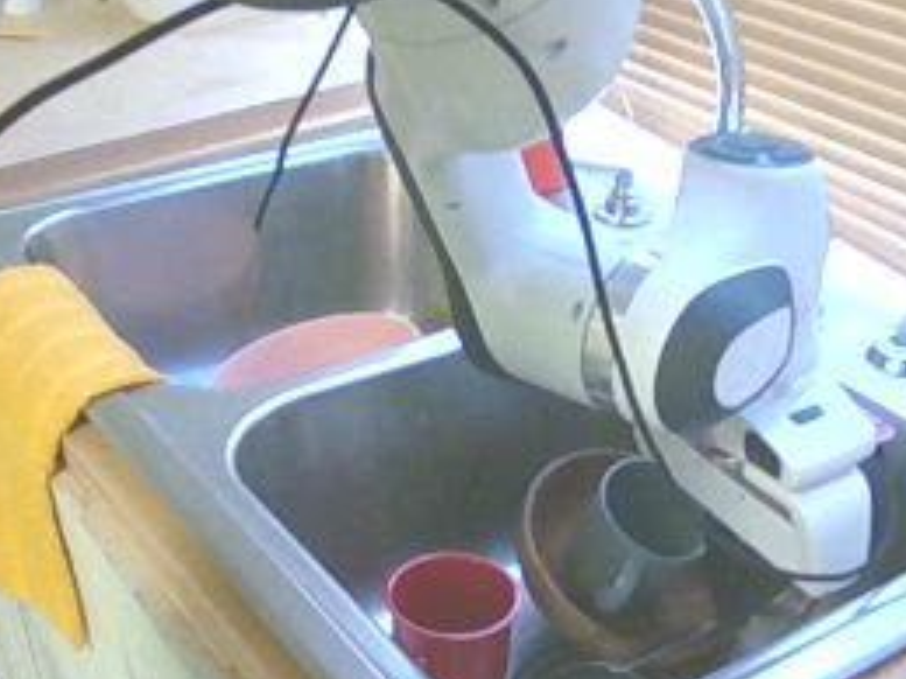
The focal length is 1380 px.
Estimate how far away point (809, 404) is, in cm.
79.1
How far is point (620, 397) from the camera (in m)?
0.709
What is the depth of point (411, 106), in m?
0.568
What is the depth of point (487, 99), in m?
0.524
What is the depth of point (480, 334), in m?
0.749
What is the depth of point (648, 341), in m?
0.683
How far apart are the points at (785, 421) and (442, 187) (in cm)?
24.7
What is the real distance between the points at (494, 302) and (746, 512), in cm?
22.3
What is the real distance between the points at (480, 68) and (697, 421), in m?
0.251
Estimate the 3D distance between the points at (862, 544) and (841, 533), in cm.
2.1
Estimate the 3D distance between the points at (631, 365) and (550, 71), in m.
0.204
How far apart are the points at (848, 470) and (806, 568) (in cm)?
6.5
